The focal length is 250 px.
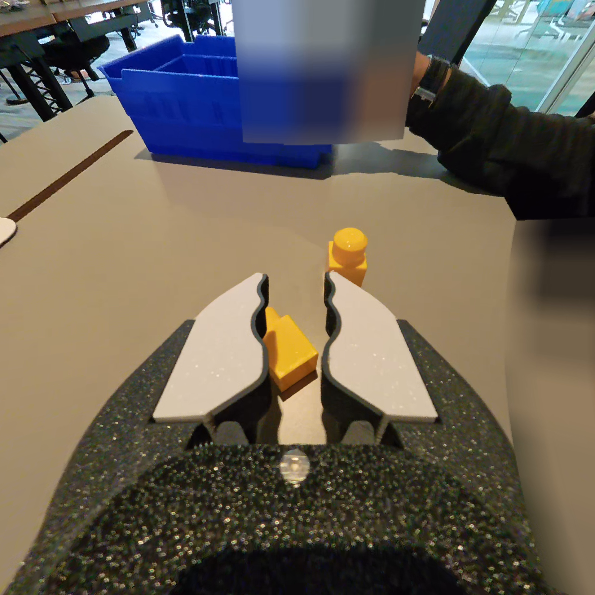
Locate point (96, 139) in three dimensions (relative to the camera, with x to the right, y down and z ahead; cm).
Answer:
(-33.5, -26.2, 41.6)

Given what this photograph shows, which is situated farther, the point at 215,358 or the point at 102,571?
the point at 215,358

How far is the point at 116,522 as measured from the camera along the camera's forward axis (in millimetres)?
42

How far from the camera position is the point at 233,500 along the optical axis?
4.5cm

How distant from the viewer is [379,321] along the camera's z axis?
0.095 m

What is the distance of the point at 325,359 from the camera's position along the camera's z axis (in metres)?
0.078

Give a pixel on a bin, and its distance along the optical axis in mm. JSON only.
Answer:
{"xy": [180, 103], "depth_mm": 316}

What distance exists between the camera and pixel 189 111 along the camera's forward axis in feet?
1.065

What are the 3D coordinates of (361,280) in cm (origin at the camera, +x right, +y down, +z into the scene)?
(5.7, -1.5, 21.9)

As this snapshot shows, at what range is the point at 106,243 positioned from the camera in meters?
0.271

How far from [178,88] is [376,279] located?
328mm

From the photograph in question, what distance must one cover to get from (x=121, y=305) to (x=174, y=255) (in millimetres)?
70

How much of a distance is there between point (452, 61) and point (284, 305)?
87.0 cm

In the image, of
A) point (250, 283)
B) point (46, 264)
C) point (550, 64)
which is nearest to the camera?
point (250, 283)

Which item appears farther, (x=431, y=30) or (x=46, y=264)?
(x=431, y=30)

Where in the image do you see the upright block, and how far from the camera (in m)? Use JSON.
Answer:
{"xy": [349, 257], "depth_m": 0.197}

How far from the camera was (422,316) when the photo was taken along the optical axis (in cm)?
22.0

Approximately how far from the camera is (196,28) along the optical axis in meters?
3.372

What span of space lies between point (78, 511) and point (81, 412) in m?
0.171

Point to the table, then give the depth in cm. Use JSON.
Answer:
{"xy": [161, 289], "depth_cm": 23.6}

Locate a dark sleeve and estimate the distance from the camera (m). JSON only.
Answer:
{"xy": [502, 141], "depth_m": 0.312}
